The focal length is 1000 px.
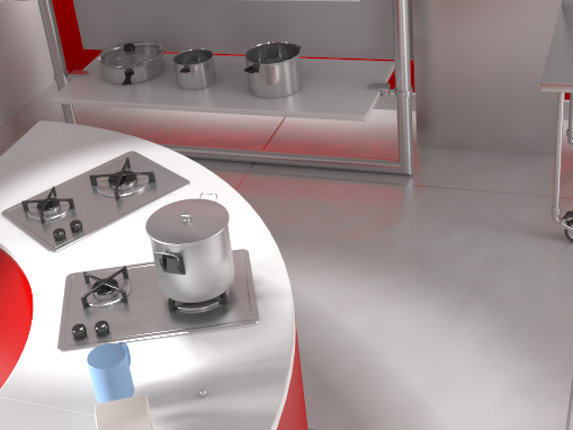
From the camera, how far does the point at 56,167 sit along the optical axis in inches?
115

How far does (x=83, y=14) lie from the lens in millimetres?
4876

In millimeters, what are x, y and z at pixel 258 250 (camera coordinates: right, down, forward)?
(-70, 87, 2462)

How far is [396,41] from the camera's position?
4068 mm

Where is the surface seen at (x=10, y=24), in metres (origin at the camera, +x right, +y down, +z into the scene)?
(-1.42, -0.98, 5.02)

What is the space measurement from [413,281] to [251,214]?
4.30ft

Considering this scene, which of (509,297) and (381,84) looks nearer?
(509,297)

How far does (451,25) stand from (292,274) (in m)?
1.29

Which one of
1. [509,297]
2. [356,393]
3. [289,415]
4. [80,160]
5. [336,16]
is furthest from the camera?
[336,16]

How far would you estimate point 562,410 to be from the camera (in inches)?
124

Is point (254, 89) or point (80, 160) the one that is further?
point (254, 89)

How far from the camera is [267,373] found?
2079mm

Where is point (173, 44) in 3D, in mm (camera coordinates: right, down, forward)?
(-547, -830, 4808)

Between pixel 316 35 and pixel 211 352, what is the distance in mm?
2660

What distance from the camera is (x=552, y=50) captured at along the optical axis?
374 centimetres

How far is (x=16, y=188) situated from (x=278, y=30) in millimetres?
2054

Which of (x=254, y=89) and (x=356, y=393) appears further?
(x=254, y=89)

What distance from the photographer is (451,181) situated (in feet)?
14.2

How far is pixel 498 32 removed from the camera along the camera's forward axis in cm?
421

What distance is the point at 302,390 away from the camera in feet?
7.58

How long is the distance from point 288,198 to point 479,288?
1.01 m

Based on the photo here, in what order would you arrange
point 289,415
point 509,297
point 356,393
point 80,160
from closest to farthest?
1. point 289,415
2. point 80,160
3. point 356,393
4. point 509,297

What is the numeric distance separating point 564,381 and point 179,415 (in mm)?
1672
